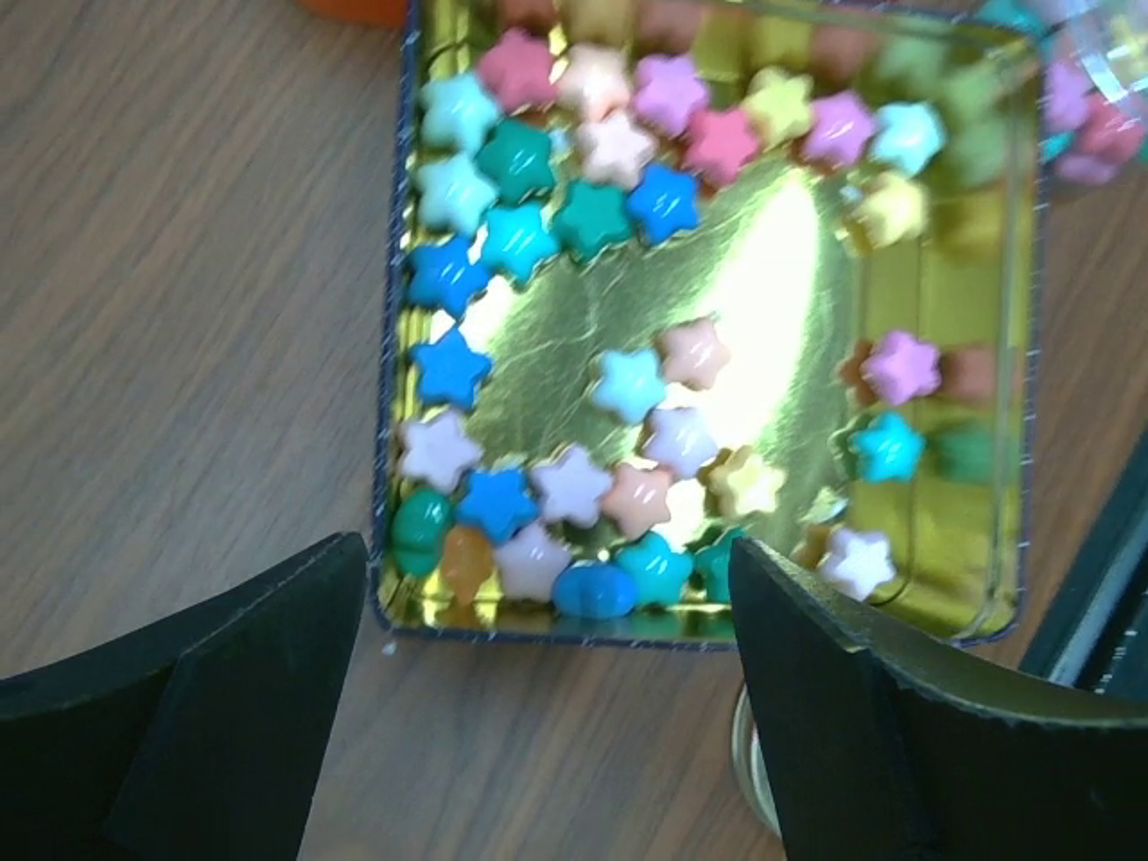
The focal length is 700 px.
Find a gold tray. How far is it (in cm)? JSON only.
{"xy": [772, 260], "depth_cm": 22.4}
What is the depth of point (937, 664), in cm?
8.2
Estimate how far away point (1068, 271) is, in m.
0.252
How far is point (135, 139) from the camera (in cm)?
19.9
